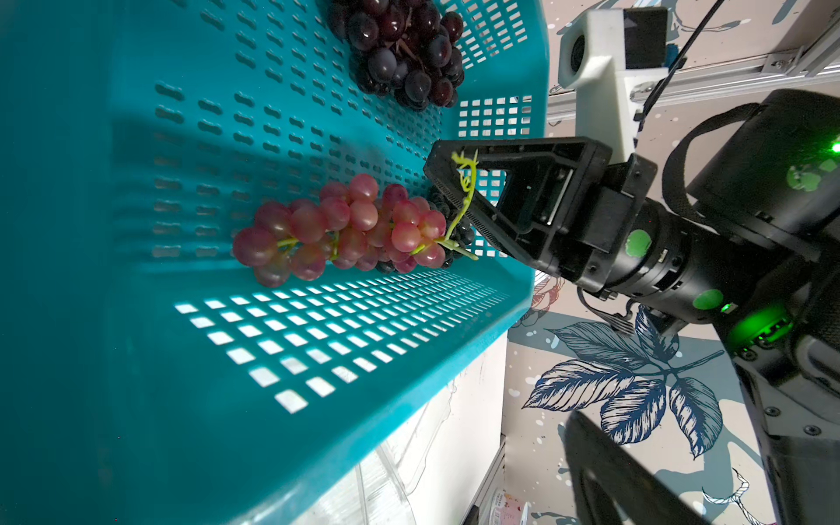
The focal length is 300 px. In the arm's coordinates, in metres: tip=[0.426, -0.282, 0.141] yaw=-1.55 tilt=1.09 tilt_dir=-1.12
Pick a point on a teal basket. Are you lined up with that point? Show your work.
Teal basket: pixel (194, 75)
Spot straight below the gripper: (384, 410)
Gap right in the picture ≈ -0.007 m
Gap up in the picture ≈ 0.124 m
Picture right, in the arm's axes = (cos(yaw), sin(yaw)) = (cos(-1.55), sin(-1.55)) = (0.021, -1.000)
Picture up, in the arm's axes = (-sin(yaw), cos(yaw)) = (1.000, 0.021)
Move = gap right × picture right + gap up × picture up = -0.007 × (0.021, -1.000) + 0.124 × (1.000, 0.021) = (0.124, 0.010) m
New position = tip + move = (0.426, -0.282) + (0.124, 0.010) = (0.550, -0.272) m
Length of the move = √(0.124² + 0.010²) = 0.124 m
Lined up (within 0.02 m)? 0.124 ≥ 0.02, so no
